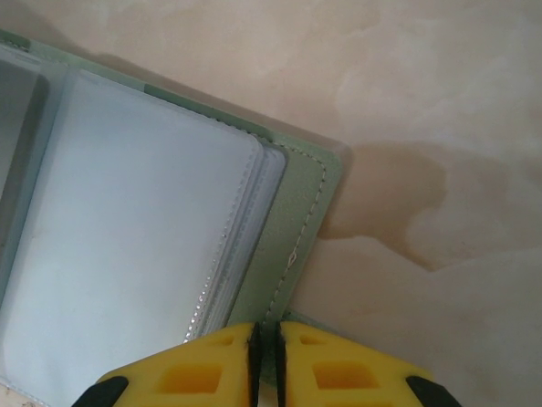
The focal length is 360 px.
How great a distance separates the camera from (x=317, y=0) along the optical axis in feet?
0.292

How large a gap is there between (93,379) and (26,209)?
5.4cm

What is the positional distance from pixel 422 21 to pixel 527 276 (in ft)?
0.207

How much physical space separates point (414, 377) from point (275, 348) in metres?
0.039

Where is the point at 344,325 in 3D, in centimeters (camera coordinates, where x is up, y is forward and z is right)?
(-3.1, 9.1, 1.9)

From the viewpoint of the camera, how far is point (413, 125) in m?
0.085

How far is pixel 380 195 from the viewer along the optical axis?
87mm

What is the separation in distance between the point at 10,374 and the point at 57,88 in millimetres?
90

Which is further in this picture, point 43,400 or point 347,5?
point 43,400

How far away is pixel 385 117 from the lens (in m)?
0.086

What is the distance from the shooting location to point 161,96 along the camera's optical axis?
100mm

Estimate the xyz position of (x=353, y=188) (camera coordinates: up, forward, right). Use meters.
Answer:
(0.004, 0.089, 0.020)

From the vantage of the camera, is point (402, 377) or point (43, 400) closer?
point (402, 377)

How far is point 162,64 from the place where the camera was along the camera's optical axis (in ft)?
0.329

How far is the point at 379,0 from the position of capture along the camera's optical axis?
0.281 feet

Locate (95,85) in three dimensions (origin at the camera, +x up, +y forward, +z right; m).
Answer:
(0.033, 0.099, -0.049)

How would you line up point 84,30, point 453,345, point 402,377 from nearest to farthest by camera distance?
point 402,377
point 453,345
point 84,30

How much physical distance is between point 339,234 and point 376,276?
0.045 ft

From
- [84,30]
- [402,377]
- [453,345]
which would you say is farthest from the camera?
[84,30]

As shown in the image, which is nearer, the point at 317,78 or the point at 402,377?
the point at 402,377

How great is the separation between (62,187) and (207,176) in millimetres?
44

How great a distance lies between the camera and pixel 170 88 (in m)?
0.100

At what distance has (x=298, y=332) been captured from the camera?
3.22 inches
